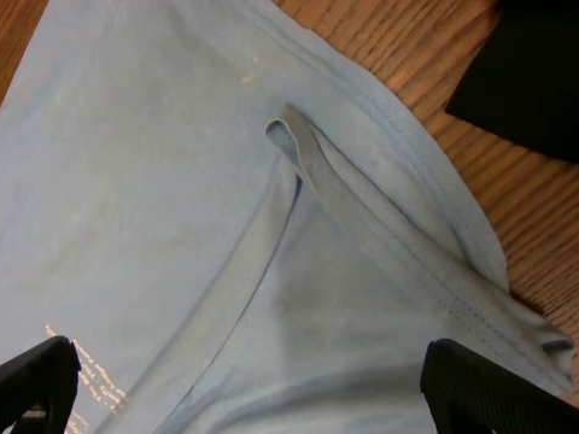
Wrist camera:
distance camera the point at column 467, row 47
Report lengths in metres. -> 0.180 metres
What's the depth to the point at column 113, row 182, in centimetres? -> 23.6 centimetres
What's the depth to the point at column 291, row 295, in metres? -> 0.215 metres
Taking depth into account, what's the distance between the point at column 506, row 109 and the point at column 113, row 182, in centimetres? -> 21.2 centimetres
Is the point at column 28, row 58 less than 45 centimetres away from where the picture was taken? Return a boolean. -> true
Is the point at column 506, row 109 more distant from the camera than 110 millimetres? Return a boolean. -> true
